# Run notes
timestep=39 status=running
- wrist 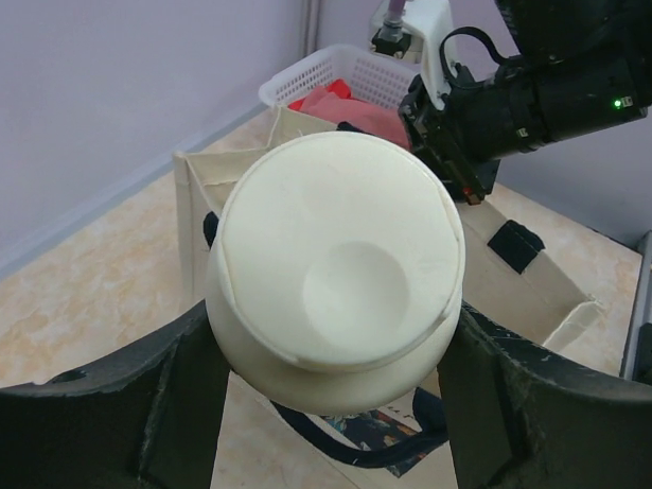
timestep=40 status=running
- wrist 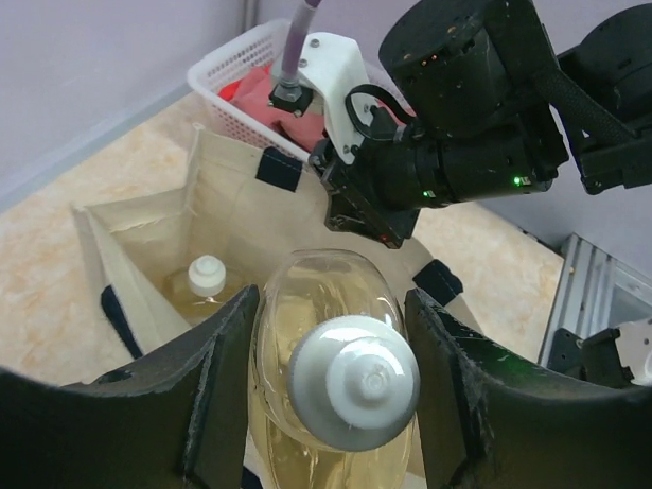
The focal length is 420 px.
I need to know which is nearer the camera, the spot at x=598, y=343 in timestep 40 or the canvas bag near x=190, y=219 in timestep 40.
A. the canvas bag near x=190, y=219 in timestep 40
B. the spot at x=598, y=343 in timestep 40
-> A
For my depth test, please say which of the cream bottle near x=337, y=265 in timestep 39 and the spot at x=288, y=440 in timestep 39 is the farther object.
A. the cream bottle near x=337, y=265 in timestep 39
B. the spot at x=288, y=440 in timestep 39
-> B
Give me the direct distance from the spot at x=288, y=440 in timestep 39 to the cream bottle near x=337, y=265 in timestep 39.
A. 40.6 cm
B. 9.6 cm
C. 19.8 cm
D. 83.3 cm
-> A
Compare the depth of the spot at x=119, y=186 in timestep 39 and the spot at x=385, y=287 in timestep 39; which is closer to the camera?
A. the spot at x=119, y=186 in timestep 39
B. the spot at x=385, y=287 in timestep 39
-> B
